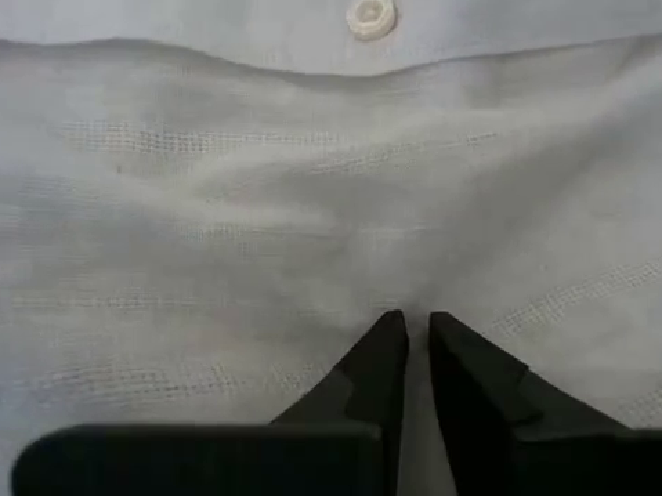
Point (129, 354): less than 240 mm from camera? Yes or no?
yes
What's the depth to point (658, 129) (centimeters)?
10.8 cm
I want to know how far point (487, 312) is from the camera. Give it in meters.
0.104 m
